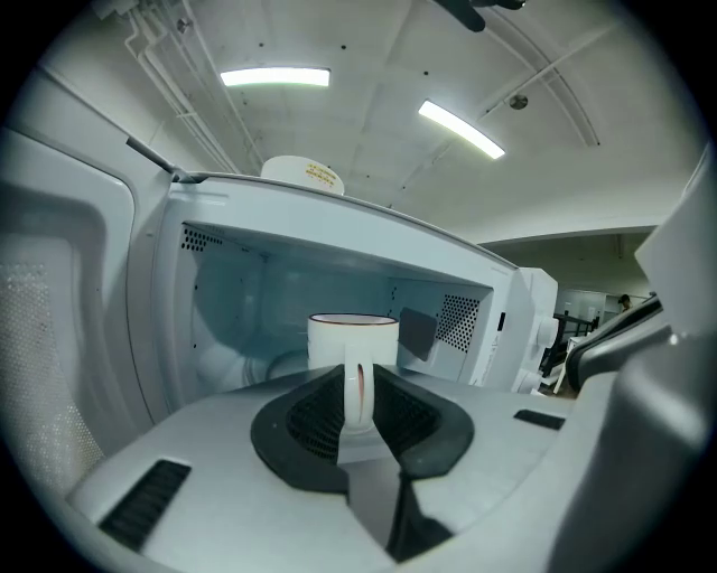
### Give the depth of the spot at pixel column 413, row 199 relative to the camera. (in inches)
188.9 inches

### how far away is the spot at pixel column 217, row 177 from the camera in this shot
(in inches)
3.1 inches

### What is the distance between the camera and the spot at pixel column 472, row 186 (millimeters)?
3083 millimeters

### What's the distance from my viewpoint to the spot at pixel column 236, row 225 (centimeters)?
8.9 centimeters

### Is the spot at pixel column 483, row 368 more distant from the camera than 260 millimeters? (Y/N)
N

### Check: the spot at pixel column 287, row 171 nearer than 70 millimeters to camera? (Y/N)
N

